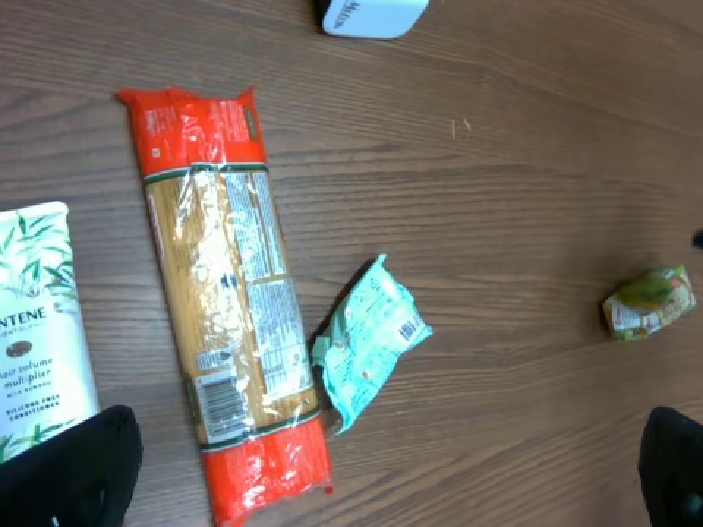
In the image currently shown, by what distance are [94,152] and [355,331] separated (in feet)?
0.712

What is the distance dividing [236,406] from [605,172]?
0.498 m

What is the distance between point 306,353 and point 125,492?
10.07 inches

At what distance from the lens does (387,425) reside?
39.6 centimetres

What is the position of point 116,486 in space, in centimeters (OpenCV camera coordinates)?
(-4.4, 4.2, 9.1)

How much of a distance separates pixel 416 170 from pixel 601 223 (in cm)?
26.0

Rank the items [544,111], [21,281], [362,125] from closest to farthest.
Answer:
[21,281] < [362,125] < [544,111]

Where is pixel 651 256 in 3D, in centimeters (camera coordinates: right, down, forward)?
(38.1, -0.8, 57.9)

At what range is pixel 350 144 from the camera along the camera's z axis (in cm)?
41.1

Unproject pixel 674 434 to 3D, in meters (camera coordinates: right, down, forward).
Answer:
(0.055, 0.029, 0.077)

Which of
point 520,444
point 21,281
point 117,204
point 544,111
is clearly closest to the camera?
point 21,281

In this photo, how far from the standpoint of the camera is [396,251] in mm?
418

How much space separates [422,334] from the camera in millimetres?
393

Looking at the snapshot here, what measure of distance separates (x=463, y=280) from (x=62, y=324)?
318 millimetres

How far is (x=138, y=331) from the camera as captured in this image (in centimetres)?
32.5

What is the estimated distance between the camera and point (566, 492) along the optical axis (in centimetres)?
47.2

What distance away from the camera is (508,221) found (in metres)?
0.480

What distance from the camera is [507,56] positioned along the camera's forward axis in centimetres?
50.7

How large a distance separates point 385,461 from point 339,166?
0.249m

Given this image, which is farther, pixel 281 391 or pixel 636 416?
pixel 636 416

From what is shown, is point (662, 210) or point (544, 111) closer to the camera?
point (544, 111)

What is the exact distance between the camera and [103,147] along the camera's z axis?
0.329 metres

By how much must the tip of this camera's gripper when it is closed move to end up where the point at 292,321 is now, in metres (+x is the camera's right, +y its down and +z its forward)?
(-0.047, 0.007, 0.248)

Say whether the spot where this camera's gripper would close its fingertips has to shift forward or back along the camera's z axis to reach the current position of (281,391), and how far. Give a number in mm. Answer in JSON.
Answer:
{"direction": "forward", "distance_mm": 235}

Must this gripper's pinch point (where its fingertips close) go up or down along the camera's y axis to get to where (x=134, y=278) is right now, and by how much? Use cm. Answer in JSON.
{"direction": "up", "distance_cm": 2.4}

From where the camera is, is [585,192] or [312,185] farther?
[585,192]

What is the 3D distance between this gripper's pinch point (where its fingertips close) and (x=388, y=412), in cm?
31.6
